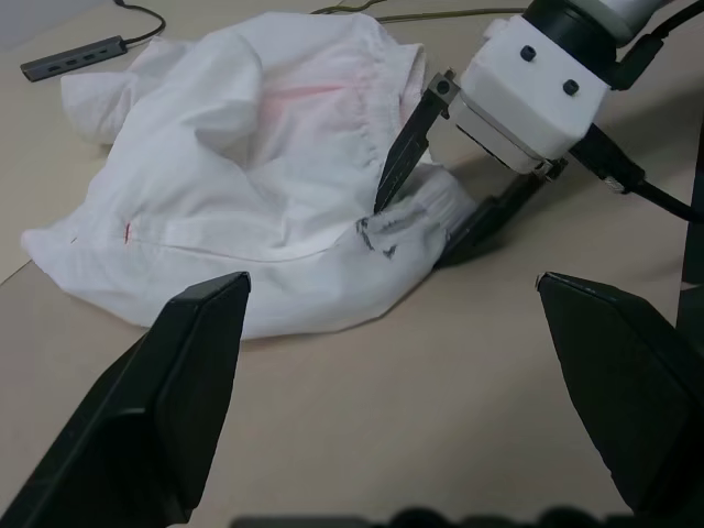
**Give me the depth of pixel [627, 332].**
about 7.1 cm

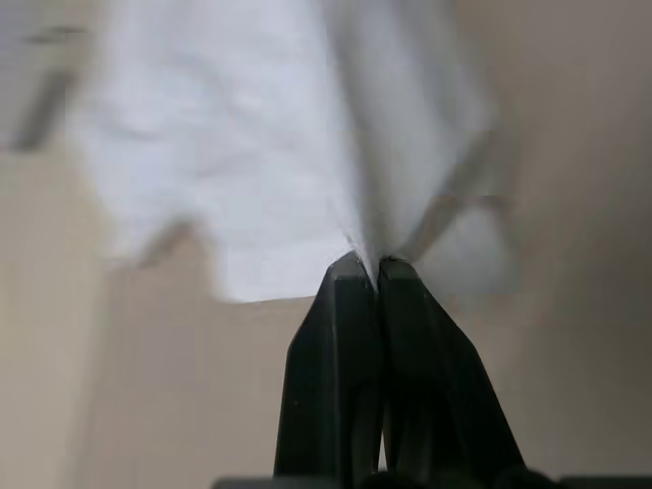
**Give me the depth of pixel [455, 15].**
about 14.9 cm

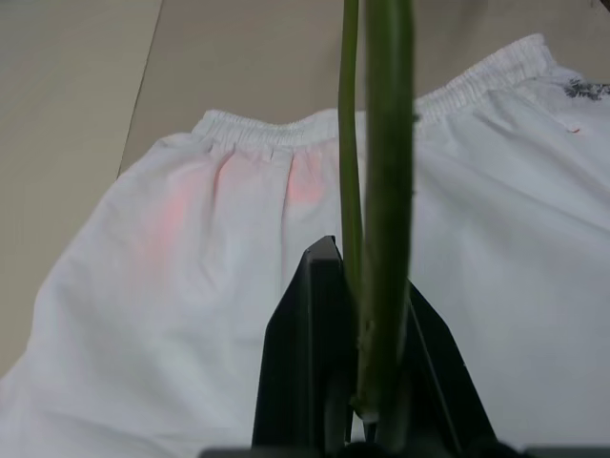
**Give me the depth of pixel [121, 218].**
about 24.9 cm

